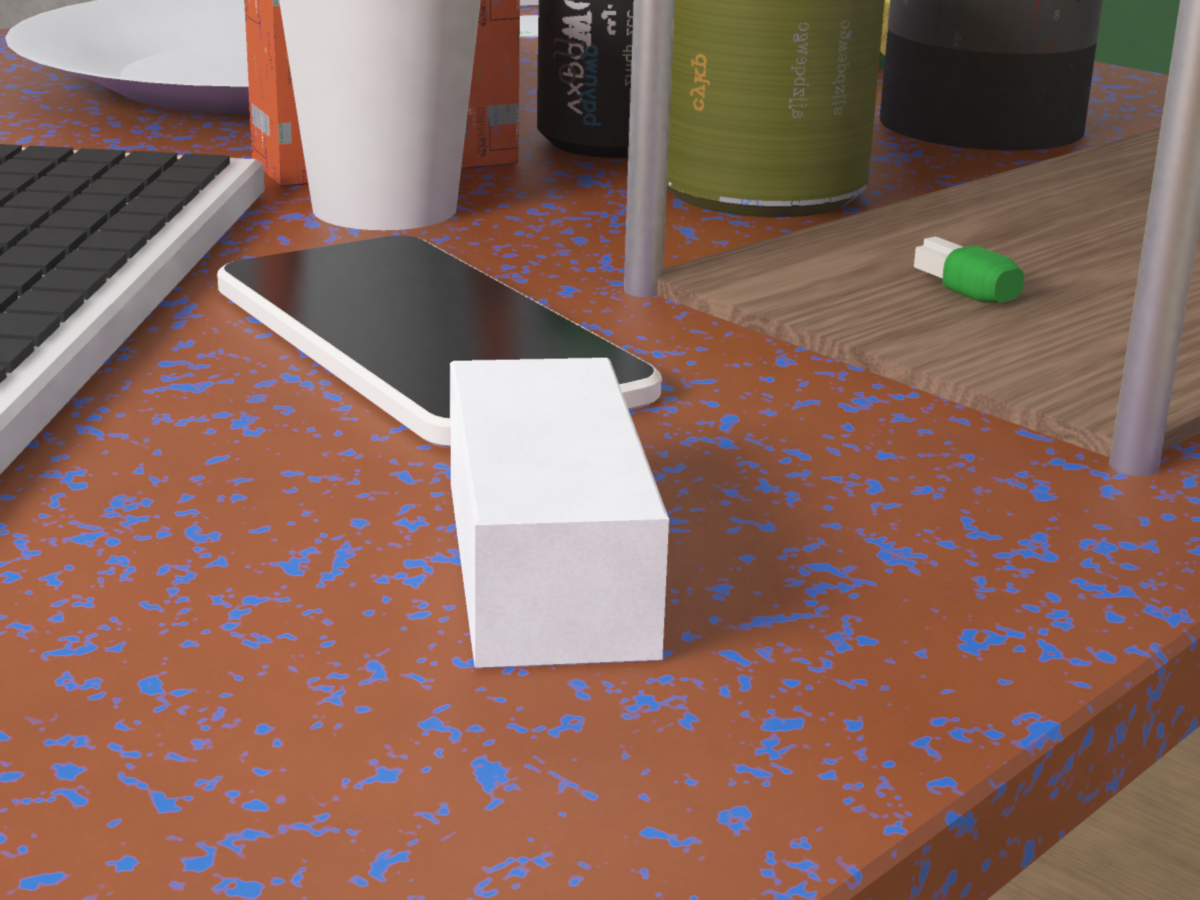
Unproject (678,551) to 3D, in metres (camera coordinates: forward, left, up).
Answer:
(0.415, -0.018, -0.023)

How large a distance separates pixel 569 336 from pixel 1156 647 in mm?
199

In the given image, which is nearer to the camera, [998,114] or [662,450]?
[662,450]

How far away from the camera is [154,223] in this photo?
0.575 metres

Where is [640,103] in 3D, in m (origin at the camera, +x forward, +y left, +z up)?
(0.552, -0.012, 0.104)

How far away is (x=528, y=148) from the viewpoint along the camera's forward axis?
29.10 inches

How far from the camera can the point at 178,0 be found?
906mm

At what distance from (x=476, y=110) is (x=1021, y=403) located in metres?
0.290

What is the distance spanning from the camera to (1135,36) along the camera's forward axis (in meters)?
2.864

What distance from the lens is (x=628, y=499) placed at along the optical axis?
1.188 feet

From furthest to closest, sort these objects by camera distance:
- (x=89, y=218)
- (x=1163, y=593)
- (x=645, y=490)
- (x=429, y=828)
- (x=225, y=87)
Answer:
1. (x=225, y=87)
2. (x=89, y=218)
3. (x=1163, y=593)
4. (x=645, y=490)
5. (x=429, y=828)

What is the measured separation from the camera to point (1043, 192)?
0.680 m

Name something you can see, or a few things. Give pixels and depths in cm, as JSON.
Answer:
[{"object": "phone", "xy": [412, 323], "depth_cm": 52.4}]

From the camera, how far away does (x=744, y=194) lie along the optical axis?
65.1cm

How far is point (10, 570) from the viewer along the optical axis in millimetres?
398

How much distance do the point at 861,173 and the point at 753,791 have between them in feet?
1.249

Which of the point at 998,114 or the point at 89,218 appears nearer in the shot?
the point at 89,218

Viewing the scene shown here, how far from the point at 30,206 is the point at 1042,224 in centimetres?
34.3
